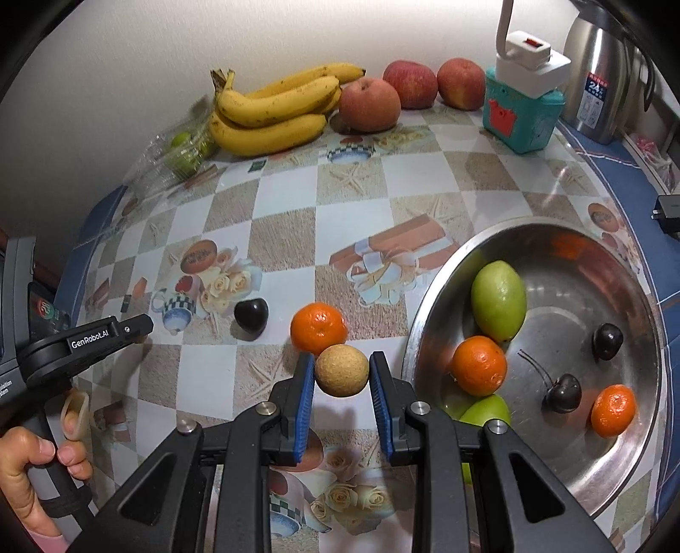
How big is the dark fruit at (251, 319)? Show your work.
Physical size: about 2.7 cm
Endpoints: (251, 299), (251, 334)
Size in pixels = 334 - 299 = 35 px
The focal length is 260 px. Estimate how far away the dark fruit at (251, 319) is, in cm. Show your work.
Depth = focal length * physical size / size in pixels = 260 * 2.7 / 35 = 20.1 cm
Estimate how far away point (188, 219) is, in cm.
27.6
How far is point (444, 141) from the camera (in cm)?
23.8
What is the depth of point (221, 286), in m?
0.22
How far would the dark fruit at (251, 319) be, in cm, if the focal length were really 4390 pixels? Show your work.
Depth = focal length * physical size / size in pixels = 4390 * 2.7 / 35 = 338.7 cm
